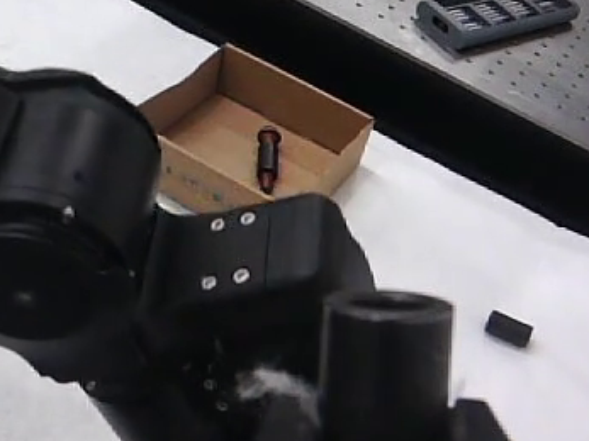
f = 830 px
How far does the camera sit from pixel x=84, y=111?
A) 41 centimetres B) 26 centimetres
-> B)
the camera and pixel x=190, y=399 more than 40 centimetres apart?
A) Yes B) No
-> B)
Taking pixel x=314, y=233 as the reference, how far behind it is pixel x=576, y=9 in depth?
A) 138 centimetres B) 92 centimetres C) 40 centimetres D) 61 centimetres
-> D)
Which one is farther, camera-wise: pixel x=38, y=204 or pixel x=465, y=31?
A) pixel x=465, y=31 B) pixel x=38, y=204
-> A)
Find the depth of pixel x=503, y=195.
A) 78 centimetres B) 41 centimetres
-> A)
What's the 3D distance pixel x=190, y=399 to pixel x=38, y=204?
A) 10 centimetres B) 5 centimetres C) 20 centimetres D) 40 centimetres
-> A)
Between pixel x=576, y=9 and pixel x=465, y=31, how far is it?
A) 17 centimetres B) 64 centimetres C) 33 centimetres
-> A)
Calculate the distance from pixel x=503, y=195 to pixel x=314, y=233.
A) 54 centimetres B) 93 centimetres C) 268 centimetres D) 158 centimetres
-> A)
